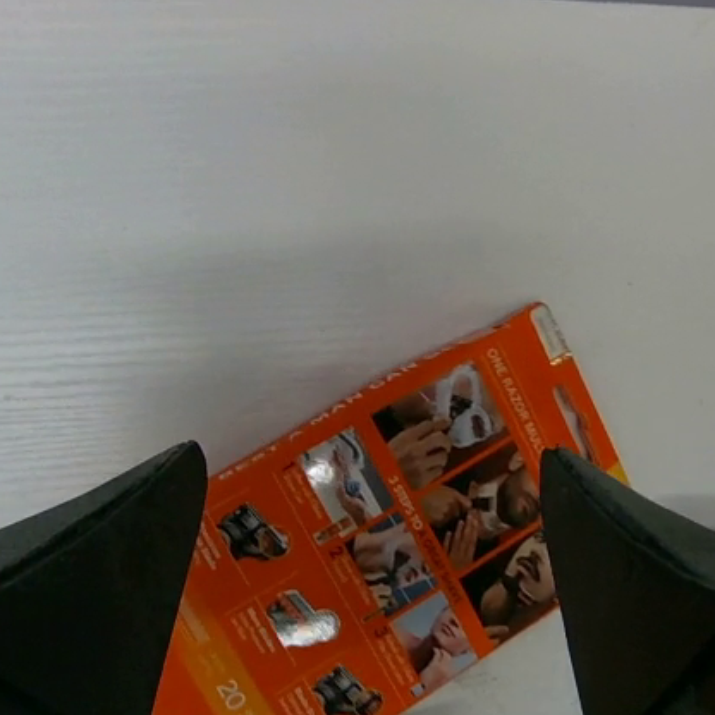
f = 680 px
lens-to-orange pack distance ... 220mm
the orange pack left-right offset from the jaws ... left by 3mm
